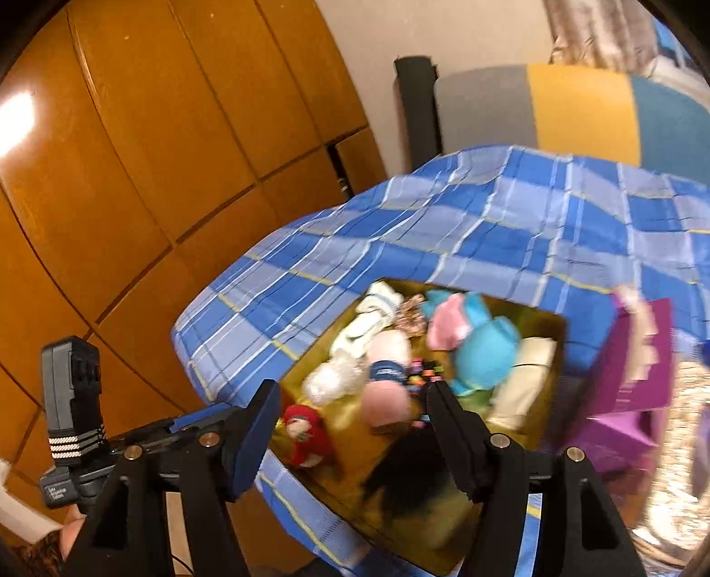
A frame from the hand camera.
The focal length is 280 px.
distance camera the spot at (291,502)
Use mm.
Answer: 237 millimetres
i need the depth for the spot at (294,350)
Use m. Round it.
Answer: 0.42 metres
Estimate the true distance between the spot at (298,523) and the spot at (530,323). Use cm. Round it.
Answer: 34 centimetres
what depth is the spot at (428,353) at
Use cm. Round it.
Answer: 32 centimetres
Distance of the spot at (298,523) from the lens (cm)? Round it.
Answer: 22 centimetres
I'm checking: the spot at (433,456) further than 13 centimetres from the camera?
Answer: yes
